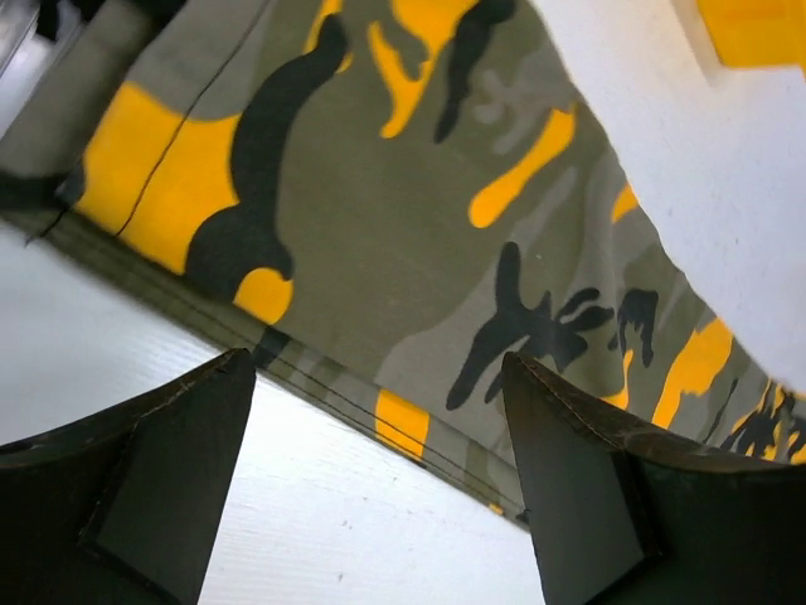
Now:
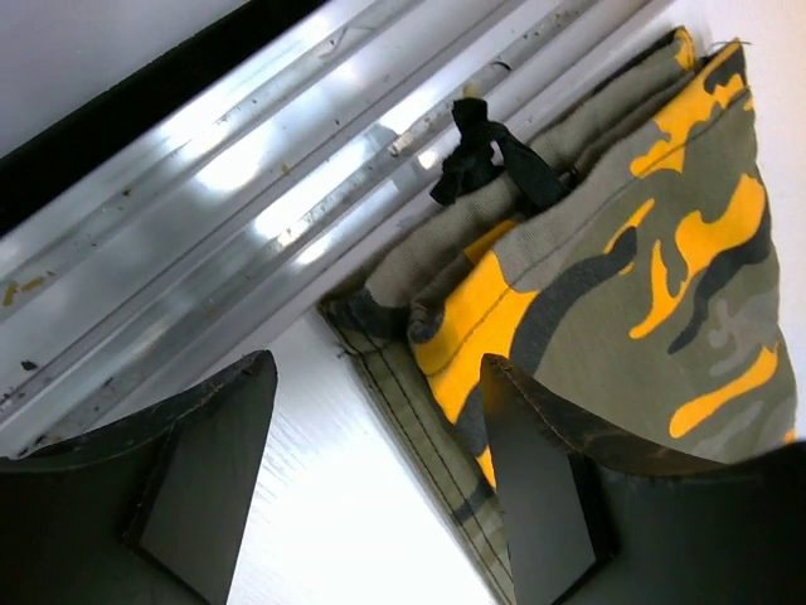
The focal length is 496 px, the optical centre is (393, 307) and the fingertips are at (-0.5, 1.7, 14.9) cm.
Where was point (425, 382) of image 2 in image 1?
[118, 243]
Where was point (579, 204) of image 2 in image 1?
[217, 3]
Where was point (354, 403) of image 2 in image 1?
[76, 289]
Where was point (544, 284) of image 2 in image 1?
[240, 106]
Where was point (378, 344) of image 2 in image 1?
[49, 218]
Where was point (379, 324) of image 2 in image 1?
[35, 199]
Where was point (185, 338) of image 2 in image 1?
out of view
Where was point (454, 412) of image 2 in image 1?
[177, 263]
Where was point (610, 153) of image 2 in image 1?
out of view
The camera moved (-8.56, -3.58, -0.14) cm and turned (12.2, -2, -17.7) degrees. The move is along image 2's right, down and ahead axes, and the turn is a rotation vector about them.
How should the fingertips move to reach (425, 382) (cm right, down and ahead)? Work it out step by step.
Match in image 1: (118, 243)
Lens distortion: small
Corrected for the turn = (118, 243) rotated by (-12.2, 2, 17.7) degrees = (161, 273)
Shift in x = 161 − 425 = -264 px
Pixels from centre = 161 − 393 = -232 px
Depth = (focal length × move right − pixels from centre × move ahead) / shift = (496 × (-8.56) − (-232) × (-0.14)) / (-264) = (-4245.76 − 32.48) / (-264) = -4278.24 / (-264) = 16.2 cm
Right of the camera = (x − centre x) × depth / focal length = (425 − 393) × 16.2 / 496 = 1.0 cm
Down from the camera = (y − centre y) × depth / focal length = (382 − 307) × 16.2 / 496 = 2.4 cm
From the fingertips = (right, down, depth) − fingertips = (1.0, 2.4, 16.2) − (-0.5, 1.7, 14.9) = (1.5, 0.7, 1.3) cm
If I closed now, would that point be between the fingertips? maybe
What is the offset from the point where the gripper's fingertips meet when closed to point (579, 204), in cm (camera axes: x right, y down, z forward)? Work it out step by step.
Match in image 1: (217, 3)
Lens distortion: small
Corrected for the turn = (217, 3) rotated by (-12.2, 2, 17.7) degrees = (327, 103)
Shift in x = 327 − 579 = -252 px
Pixels from centre = 327 − 393 = -66 px
Depth = (focal length × move right − pixels from centre × move ahead) / shift = (496 × (-8.56) − (-66) × (-0.14)) / (-252) = (-4245.76 − 9.24) / (-252) = -4255 / (-252) = 16.9 cm
Right of the camera = (x − centre x) × depth / focal length = (579 − 393) × 16.9 / 496 = 6.3 cm
Down from the camera = (y − centre y) × depth / focal length = (204 − 307) × 16.9 / 496 = -3.5 cm
From the fingertips = (right, down, depth) − fingertips = (6.3, -3.5, 16.9) − (-0.5, 1.7, 14.9) = (6.8, -5.2, 2.0) cm
If I closed now, would that point be between the fingertips? no
